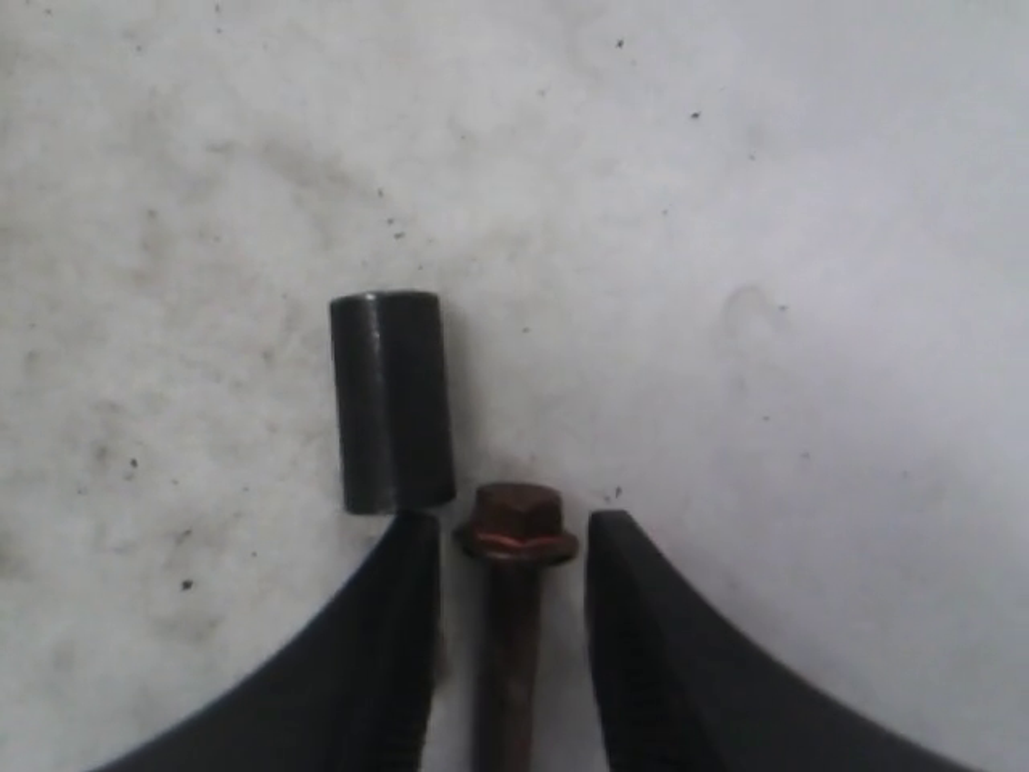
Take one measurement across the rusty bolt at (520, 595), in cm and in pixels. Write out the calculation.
True size ≈ 4.3 cm
Endpoints: (512, 483), (532, 740)
Apparent size = √((532 − 512)² + (740 − 483)²) = 258 px
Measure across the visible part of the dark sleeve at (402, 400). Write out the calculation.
True size ≈ 1.7 cm
Endpoints: (338, 406), (447, 397)
Apparent size = √((447 − 338)² + (406 − 397)²) = 109 px
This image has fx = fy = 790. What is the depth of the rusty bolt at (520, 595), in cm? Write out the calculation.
Depth = focal length × true size / apparent size = 790 × 4.3 / 258 = 13.2 cm
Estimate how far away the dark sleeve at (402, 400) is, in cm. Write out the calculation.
Depth = focal length × true size / apparent size = 790 × 1.7 / 109 = 12.3 cm
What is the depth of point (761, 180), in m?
0.141
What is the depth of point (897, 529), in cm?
14.0
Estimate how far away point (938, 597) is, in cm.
14.0
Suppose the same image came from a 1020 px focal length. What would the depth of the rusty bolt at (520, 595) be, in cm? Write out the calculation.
Depth = focal length × true size / apparent size = 1020 × 4.3 / 258 = 17.0 cm
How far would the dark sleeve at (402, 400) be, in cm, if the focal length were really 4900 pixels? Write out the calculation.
Depth = focal length × true size / apparent size = 4900 × 1.7 / 109 = 76.4 cm
